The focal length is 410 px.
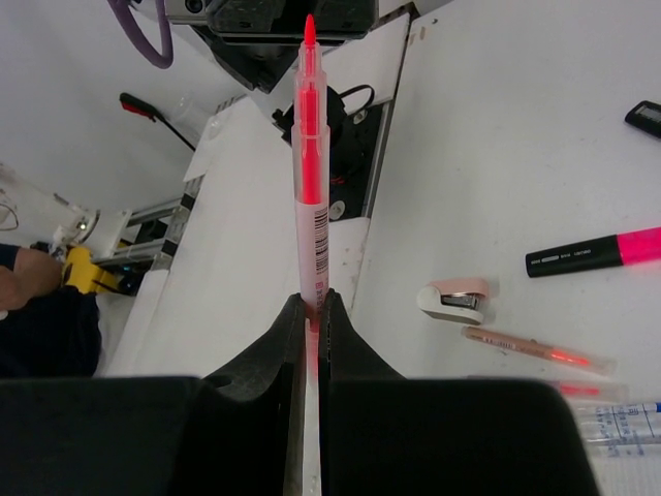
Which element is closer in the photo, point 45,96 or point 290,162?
point 290,162

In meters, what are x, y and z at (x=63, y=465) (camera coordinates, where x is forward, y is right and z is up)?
(0.030, -0.020, -0.016)

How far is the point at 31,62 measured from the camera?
1.07 m

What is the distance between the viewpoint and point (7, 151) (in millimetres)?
1301

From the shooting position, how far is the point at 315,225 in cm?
12.2

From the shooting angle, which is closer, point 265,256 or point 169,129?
point 265,256

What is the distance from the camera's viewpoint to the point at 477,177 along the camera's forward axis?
0.46m

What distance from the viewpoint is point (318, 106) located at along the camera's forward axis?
0.356ft

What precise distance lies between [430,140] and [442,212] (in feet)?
0.39

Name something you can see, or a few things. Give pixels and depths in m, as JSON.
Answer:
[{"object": "thin pink pen", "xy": [309, 186], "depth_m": 0.116}, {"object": "pink-capped highlighter", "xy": [599, 253], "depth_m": 0.334}, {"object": "stapler", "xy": [454, 298], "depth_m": 0.393}]

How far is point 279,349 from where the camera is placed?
0.09 metres

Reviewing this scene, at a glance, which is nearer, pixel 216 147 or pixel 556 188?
pixel 556 188

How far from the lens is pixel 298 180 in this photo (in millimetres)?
117

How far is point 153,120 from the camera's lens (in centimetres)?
121.2

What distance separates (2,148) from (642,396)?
5.500ft

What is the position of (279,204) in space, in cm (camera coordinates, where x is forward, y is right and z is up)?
(69.7, -9.1, 8.0)

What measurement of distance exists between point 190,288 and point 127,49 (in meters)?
0.67
